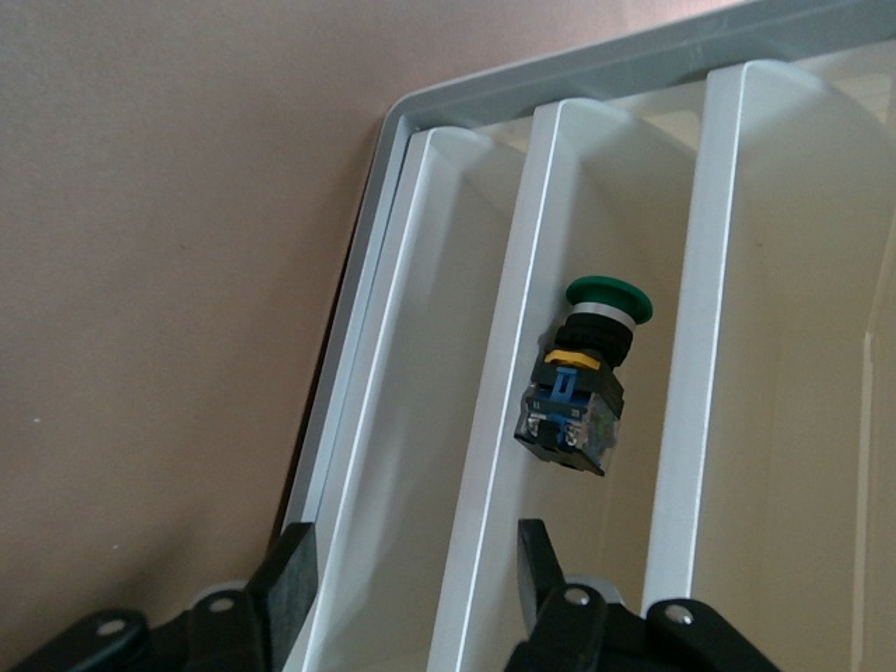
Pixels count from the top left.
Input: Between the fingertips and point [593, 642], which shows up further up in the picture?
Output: The fingertips are further up in the picture.
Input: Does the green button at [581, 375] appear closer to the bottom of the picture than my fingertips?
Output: No.
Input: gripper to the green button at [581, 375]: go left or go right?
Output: Should be right.
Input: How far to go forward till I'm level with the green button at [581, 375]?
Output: Roughly 5.2 cm ahead of the tips.
